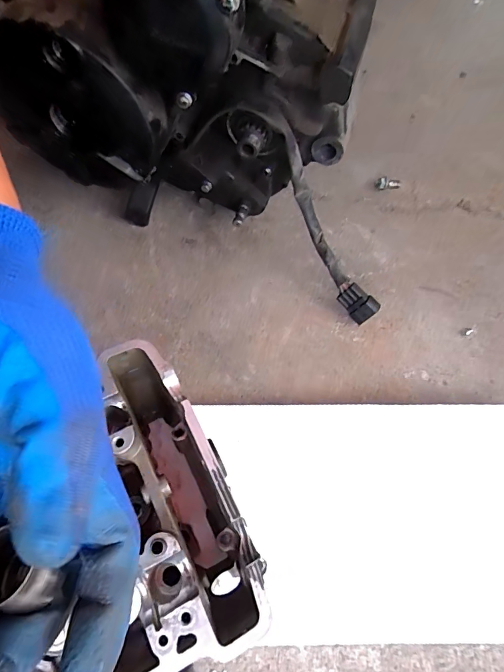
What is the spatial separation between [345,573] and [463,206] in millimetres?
406

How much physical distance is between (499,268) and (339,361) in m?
0.213

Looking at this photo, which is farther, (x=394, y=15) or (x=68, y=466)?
(x=394, y=15)

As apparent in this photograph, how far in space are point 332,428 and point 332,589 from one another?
119 millimetres

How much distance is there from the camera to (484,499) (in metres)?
0.327

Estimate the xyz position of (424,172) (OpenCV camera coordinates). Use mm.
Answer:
(208, -197, 488)

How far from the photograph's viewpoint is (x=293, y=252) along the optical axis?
1.461ft

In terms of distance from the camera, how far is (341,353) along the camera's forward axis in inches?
15.42

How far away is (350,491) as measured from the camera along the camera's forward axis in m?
0.333

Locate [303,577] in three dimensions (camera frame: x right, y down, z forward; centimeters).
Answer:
(3.9, 18.2, 30.6)

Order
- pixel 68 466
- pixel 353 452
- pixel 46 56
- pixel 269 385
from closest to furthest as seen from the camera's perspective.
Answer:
pixel 68 466 → pixel 46 56 → pixel 353 452 → pixel 269 385

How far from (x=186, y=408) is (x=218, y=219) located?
0.271 m

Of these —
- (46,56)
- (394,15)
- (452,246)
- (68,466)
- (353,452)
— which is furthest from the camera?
(394,15)

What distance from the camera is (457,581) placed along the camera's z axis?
30.3 centimetres

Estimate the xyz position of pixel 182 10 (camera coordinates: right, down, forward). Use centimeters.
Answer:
(-3.6, -16.6, 20.6)

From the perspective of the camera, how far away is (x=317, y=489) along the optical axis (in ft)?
1.094

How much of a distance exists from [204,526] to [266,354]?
159 mm

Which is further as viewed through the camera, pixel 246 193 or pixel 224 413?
pixel 246 193

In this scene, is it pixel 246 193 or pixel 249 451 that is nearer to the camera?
pixel 249 451

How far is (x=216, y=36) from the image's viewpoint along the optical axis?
0.711 feet

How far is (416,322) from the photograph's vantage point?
0.408 meters

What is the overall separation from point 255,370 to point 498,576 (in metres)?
0.246

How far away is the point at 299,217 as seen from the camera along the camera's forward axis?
1.517 ft
